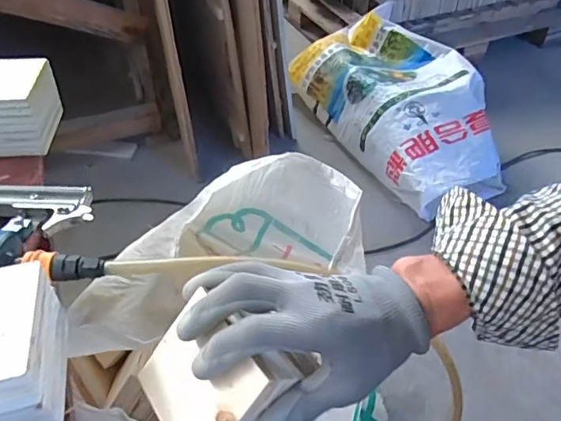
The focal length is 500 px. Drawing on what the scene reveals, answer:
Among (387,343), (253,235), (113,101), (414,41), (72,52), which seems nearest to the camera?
(387,343)

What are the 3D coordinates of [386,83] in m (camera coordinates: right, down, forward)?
(0.303, -0.363, 1.408)

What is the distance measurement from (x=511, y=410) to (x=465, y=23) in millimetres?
1363

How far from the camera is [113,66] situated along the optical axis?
2186 mm

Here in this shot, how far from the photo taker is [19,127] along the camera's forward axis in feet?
1.720

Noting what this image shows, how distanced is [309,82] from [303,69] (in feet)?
0.234

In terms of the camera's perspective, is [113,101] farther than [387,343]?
Yes

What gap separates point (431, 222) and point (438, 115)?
0.284m

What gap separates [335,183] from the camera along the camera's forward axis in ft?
2.081

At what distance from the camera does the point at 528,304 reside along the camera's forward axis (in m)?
0.359

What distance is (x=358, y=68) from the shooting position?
1.498 metres

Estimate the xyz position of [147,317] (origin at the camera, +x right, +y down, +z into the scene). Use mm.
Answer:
(-155, 124, 580)

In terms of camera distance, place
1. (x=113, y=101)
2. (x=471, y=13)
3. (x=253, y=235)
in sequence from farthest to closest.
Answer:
(x=113, y=101) > (x=471, y=13) > (x=253, y=235)

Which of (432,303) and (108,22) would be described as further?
(108,22)

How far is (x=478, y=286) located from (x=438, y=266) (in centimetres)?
3.4

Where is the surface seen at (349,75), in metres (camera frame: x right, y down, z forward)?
(0.206, -0.405, 1.476)

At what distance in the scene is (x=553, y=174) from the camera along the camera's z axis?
148.2 centimetres

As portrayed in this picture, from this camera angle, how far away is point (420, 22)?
1.805 metres

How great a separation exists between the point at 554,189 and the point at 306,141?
120.7 cm

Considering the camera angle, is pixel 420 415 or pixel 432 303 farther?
pixel 420 415

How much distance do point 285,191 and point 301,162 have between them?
0.049 metres

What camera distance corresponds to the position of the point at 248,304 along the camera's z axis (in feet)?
1.088

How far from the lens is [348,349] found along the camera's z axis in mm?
328
